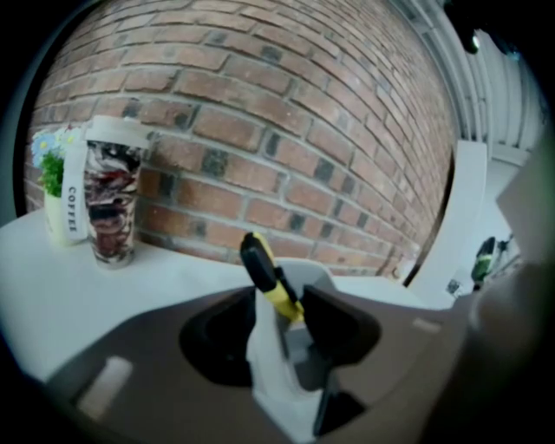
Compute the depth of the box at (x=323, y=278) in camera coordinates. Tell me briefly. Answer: Roughly 161 mm from the viewpoint.
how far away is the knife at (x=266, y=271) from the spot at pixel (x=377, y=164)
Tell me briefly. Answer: It comes to 378 mm.
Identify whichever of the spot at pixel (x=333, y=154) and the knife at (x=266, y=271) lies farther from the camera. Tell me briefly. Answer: The spot at pixel (x=333, y=154), I'd say.
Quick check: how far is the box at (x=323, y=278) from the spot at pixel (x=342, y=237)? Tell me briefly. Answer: About 192 mm.
